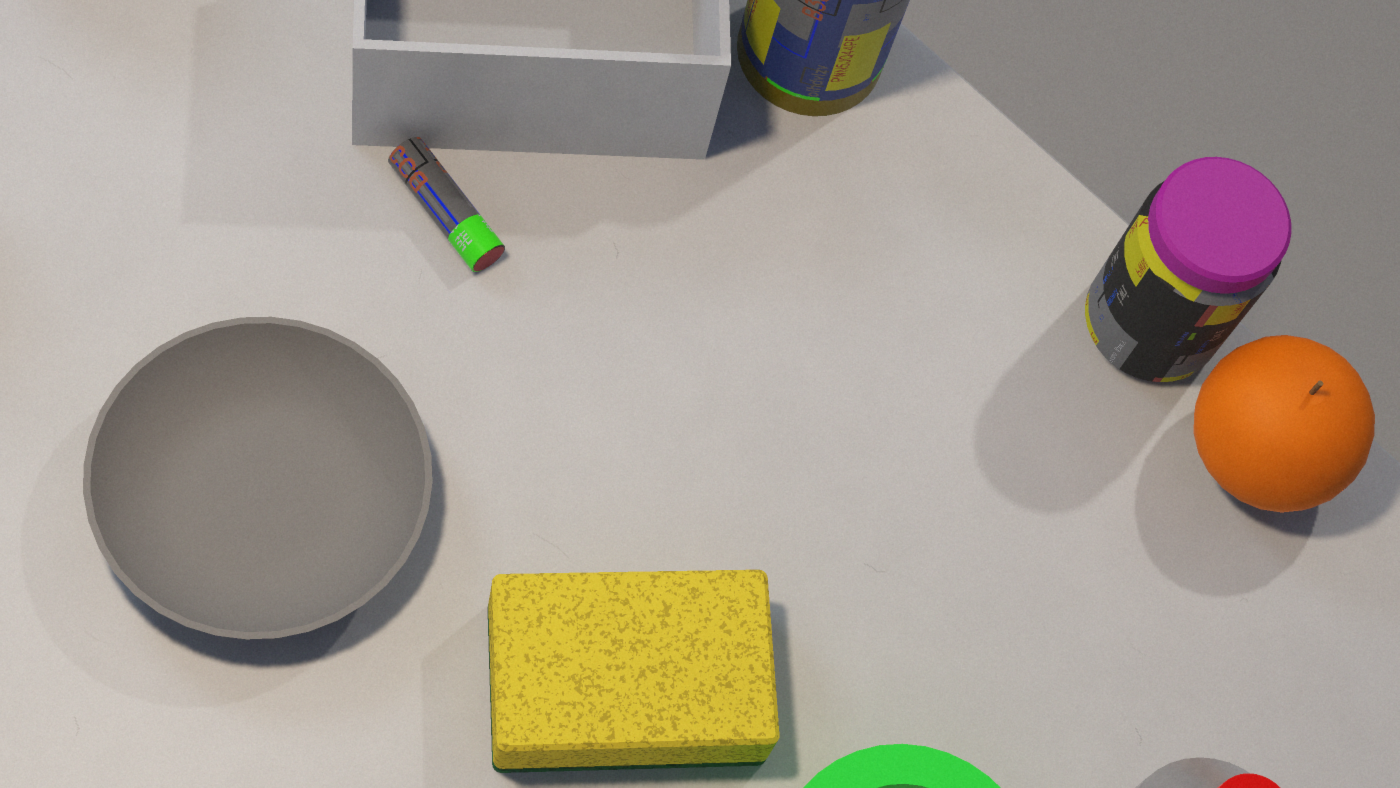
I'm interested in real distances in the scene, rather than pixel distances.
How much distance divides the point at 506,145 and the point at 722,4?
0.404 feet

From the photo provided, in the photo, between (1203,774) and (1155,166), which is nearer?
(1203,774)

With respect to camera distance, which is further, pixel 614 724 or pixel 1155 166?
pixel 1155 166

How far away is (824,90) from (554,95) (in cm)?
13.1

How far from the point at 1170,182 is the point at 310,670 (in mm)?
412

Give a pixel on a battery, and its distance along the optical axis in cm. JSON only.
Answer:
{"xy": [446, 204], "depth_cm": 111.4}

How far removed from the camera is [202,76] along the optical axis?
1.142m

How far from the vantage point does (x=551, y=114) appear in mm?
1117

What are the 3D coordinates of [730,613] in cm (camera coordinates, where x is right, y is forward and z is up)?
(1.3, 103.7, -9.0)

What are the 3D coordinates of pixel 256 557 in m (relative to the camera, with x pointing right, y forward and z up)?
(-0.185, 1.055, -0.068)

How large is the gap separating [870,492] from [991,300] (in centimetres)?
11.3

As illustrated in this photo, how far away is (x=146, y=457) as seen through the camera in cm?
106.0

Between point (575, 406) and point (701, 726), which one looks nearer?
point (701, 726)

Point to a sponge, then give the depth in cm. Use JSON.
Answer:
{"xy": [631, 670], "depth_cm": 102.2}

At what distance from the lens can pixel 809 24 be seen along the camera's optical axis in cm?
110.5

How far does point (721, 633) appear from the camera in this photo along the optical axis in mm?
1033

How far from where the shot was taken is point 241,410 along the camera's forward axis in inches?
42.47

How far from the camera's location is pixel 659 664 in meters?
1.024

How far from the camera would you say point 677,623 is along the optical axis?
3.386 ft
